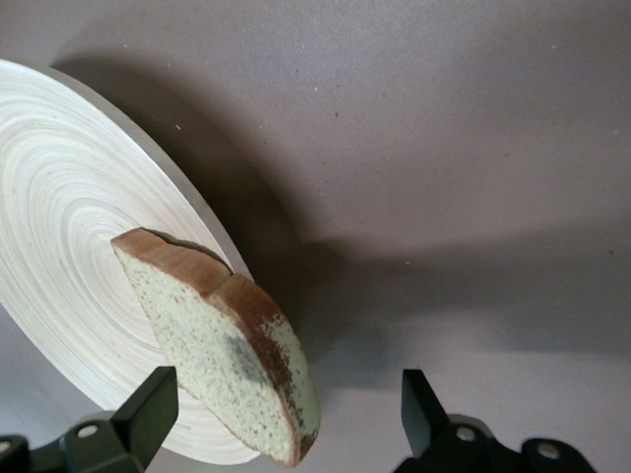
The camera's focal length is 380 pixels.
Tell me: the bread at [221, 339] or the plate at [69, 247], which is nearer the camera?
the bread
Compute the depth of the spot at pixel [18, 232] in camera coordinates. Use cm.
28.8 centimeters
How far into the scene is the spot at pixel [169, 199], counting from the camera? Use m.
0.181 meters
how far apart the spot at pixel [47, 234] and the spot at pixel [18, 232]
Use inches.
1.1 inches
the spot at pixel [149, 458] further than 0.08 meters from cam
yes
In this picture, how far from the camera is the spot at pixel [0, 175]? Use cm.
25.7 centimeters
